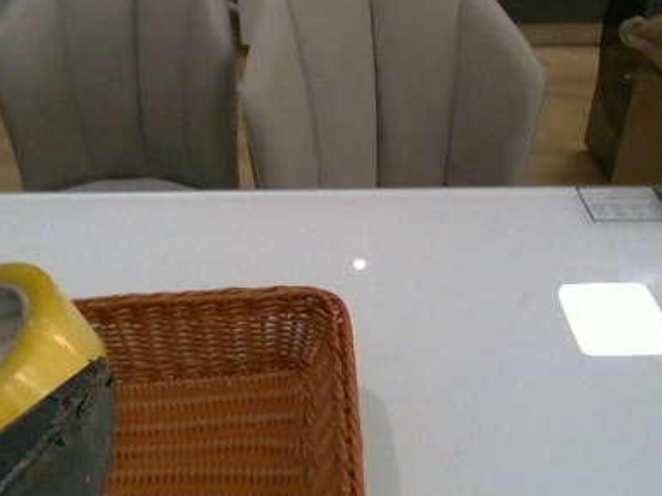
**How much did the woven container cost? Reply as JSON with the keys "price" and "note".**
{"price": null, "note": "The photo can't show what it cost."}

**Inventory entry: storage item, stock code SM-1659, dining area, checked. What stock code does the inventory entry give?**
The stock code given is SM-1659.

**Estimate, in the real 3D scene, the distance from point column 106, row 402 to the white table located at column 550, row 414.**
49.7 centimeters.

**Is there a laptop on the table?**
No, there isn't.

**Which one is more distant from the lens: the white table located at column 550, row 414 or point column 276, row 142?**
Point column 276, row 142.

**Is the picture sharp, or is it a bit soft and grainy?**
A bit soft and grainy.

